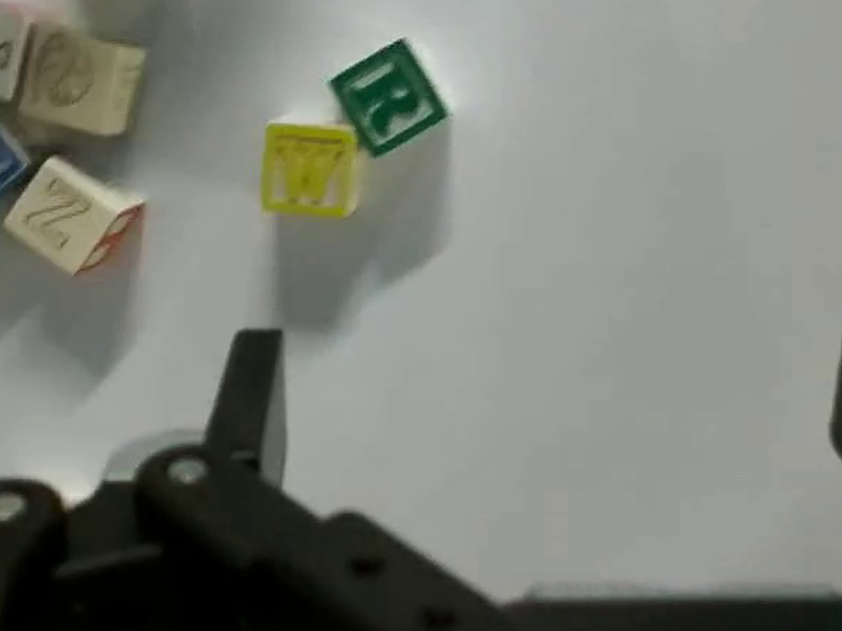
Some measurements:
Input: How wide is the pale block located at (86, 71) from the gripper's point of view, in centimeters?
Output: 4 centimeters
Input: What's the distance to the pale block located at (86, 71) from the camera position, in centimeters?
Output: 34 centimeters
